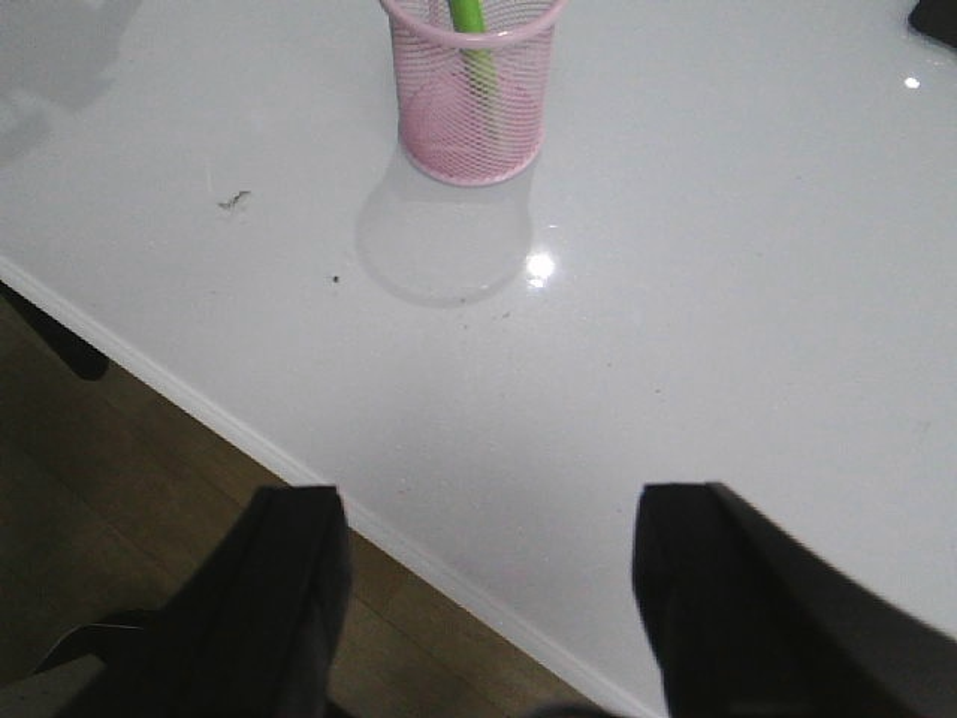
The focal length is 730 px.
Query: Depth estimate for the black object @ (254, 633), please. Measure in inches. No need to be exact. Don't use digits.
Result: Three inches
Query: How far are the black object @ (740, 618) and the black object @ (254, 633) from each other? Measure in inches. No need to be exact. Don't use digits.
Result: Two inches
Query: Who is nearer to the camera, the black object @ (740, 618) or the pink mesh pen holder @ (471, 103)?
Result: The black object
